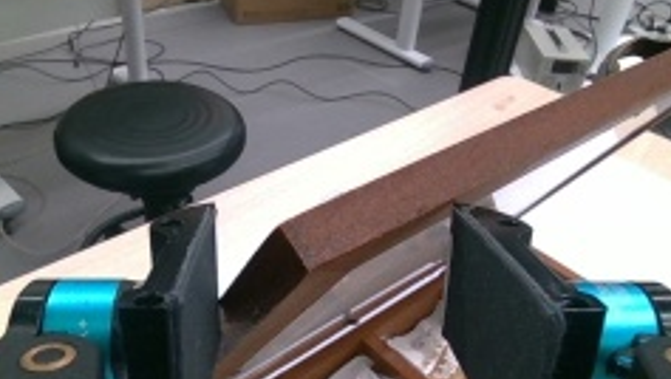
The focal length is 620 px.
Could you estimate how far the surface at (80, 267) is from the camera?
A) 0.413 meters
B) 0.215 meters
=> A
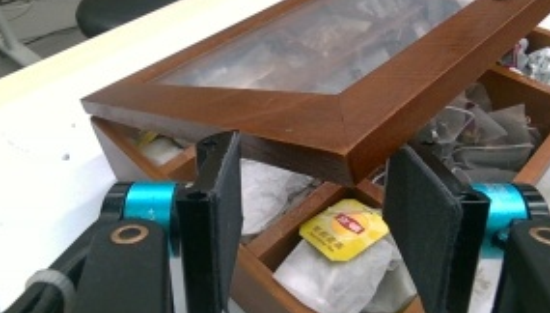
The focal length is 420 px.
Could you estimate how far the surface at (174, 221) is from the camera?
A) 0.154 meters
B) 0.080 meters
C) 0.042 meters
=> B
